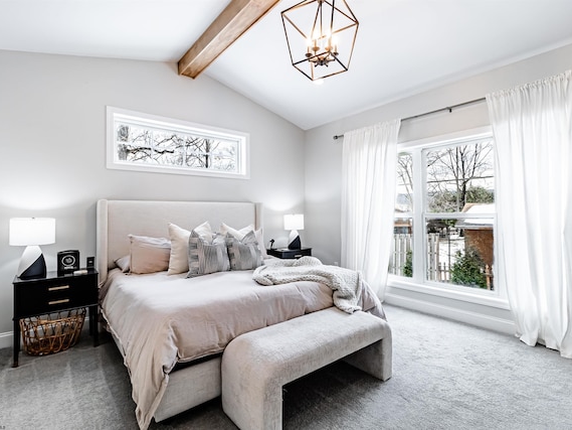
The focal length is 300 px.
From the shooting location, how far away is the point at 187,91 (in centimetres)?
387

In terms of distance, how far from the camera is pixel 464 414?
178 cm

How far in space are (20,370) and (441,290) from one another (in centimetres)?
401

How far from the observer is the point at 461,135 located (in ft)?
10.7

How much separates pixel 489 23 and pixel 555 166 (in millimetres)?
1358

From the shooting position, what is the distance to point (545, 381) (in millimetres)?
2135

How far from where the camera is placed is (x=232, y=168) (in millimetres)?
4388

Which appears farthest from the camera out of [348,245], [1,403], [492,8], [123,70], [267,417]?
[348,245]

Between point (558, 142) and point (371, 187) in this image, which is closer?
point (558, 142)

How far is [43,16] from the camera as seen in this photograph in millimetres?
2428

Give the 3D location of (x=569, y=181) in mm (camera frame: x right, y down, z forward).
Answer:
(2366, -277, 2542)

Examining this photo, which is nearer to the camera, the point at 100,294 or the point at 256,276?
the point at 256,276

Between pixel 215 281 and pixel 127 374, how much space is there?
35.5 inches

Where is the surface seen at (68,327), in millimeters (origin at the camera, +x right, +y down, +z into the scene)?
(-1942, 1007, 2682)

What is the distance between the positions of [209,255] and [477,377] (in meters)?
2.31

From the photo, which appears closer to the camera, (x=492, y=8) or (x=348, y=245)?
(x=492, y=8)

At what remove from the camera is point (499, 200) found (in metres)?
3.00

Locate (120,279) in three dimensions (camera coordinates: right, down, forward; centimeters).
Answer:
(-147, 57, 266)

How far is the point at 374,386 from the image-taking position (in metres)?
2.06

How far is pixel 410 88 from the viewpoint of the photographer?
3.61 meters

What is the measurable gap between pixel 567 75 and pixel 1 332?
5446 mm

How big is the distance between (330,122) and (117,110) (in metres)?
2.92

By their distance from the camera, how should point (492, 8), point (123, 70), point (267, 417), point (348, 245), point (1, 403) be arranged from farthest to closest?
point (348, 245), point (123, 70), point (492, 8), point (1, 403), point (267, 417)
